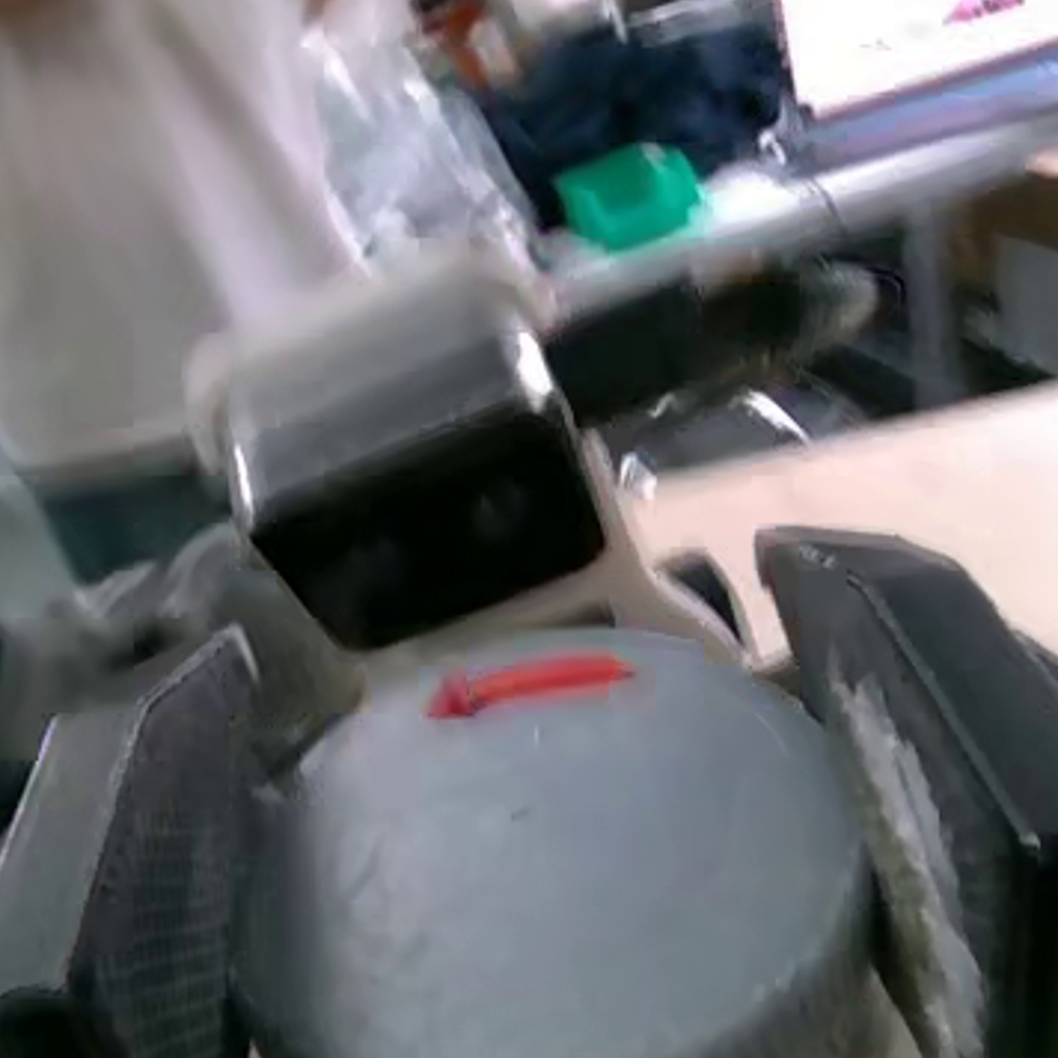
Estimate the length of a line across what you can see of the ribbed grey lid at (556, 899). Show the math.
Physical span ≈ 4.4 cm
Edges: (238, 951), (863, 850)
Span in the image = √((863 − 238)² + (951 − 850)²) = 633 px
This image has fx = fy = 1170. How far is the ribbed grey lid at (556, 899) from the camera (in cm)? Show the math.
Distance = focal length × physical span / span in the image = 1170 × 4.4 / 633 = 8.1 cm
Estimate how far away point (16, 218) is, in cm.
99.6
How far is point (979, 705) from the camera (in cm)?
6.7
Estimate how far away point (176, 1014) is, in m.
0.074
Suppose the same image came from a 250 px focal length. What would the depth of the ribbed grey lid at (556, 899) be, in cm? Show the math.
Distance = focal length × physical span / span in the image = 250 × 4.4 / 633 = 1.7 cm
